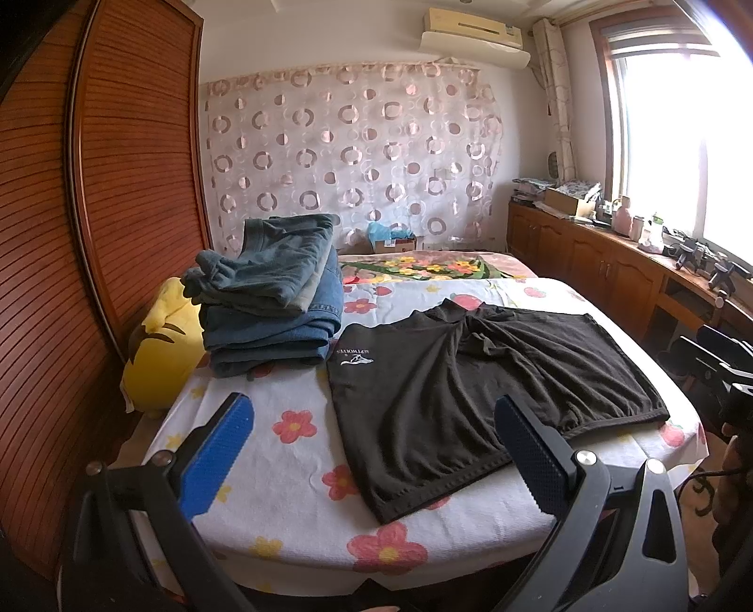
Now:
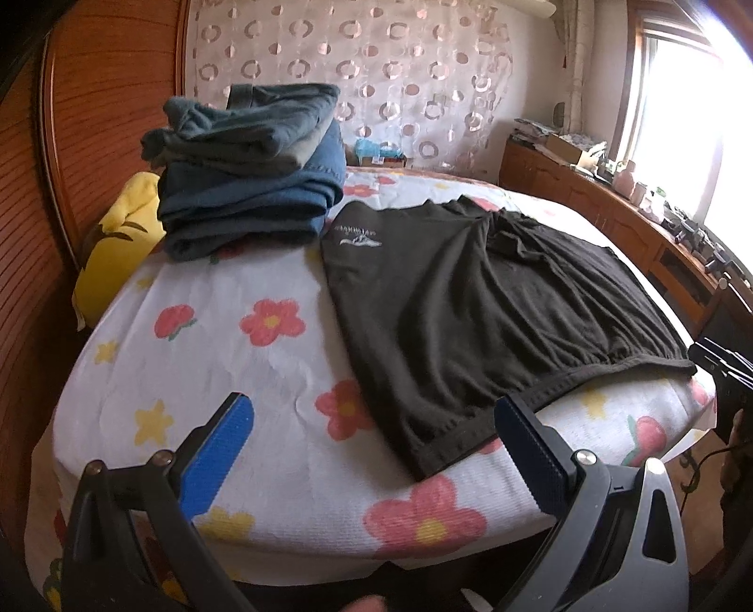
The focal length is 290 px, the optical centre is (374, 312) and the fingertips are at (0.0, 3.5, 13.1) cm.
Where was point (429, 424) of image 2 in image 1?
[388, 491]
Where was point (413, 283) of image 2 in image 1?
[395, 391]
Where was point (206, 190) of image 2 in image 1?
[239, 330]
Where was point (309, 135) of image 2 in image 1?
[310, 280]
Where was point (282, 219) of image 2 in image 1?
[297, 349]
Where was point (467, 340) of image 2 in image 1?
[428, 434]
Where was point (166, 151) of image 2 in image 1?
[203, 295]
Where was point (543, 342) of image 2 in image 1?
[487, 430]
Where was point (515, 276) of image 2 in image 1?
[480, 373]
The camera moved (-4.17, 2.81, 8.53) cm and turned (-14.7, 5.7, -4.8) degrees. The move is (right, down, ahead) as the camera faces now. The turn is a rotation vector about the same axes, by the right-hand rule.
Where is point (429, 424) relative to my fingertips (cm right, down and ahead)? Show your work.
Match in image 1: (388, 491)
Lens distortion: significant, but it mostly cancels in the depth
Corrected for the turn = (388, 491) rotated by (14.7, -5.7, 4.8) degrees = (349, 400)
Shift in x = 349 - 429 = -80 px
Pixels from centre = 349 - 374 = -25 px
Depth = (focal length * move right - pixels from centre * move ahead) / shift = (290 * (-4.17) - (-25) * 8.53) / (-80) = (-1209.3 - (-213.25)) / (-80) = -996.05 / (-80) = 12.5 cm
Right of the camera ~ 2.5 cm
Down from the camera ~ 5.1 cm
From the fingertips = (right, down, depth) - fingertips = (2.5, 5.1, 12.5) - (0.0, 3.5, 13.1) = (2.5, 1.6, -0.6) cm
Between the fingers? maybe
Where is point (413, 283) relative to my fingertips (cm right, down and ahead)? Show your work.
Match in image 1: (395, 391)
Lens distortion: small
Corrected for the turn = (395, 391) rotated by (14.7, -5.7, 4.8) degrees = (362, 315)
Shift in x = 362 - 413 = -51 px
Pixels from centre = 362 - 374 = -12 px
Depth = (focal length * move right - pixels from centre * move ahead) / shift = (290 * (-4.17) - (-12) * 8.53) / (-51) = (-1209.3 - (-102.36)) / (-51) = -1106.94 / (-51) = 21.7 cm
Right of the camera = (x - centre x) * depth / focal length = (413 - 374) * 21.7 / 290 = 2.9 cm
Down from the camera = (y - centre y) * depth / focal length = (283 - 312) * 21.7 / 290 = -2.2 cm
From the fingertips = (right, down, depth) - fingertips = (2.9, -2.2, 21.7) - (0.0, 3.5, 13.1) = (2.9, -5.7, 8.6) cm
Between the fingers? no
